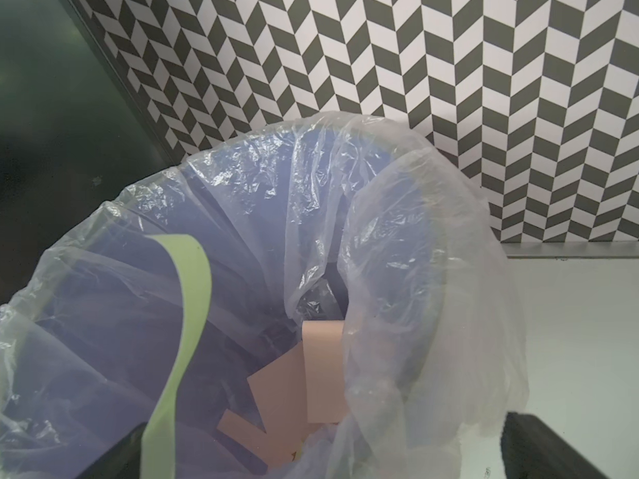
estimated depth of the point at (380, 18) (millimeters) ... 323
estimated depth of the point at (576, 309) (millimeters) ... 397
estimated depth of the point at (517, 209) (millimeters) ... 442
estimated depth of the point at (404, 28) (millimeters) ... 325
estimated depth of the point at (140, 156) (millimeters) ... 285
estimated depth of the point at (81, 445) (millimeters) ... 171
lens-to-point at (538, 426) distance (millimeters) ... 83
